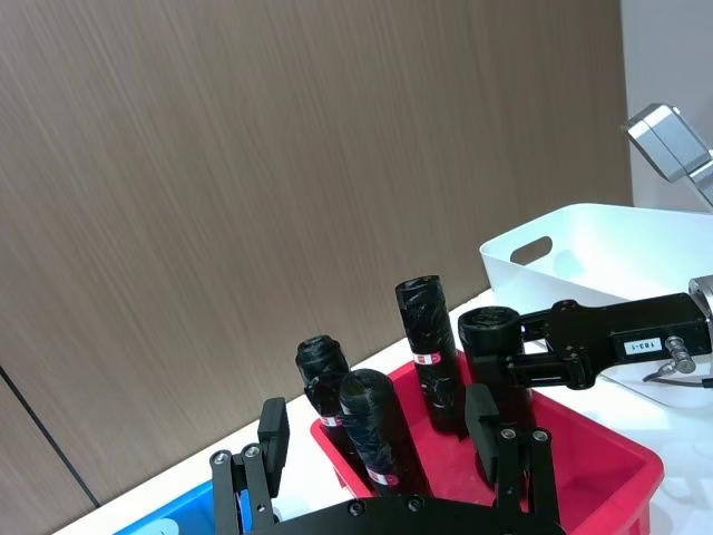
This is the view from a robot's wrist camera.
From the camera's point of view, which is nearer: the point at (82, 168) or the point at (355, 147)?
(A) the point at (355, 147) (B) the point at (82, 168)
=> B
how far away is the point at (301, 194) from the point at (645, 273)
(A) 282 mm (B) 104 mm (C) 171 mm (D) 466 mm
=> D
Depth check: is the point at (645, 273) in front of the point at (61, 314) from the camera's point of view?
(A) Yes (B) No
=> B
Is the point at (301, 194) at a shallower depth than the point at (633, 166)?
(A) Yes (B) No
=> A
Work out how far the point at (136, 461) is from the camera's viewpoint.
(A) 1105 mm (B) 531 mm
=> B
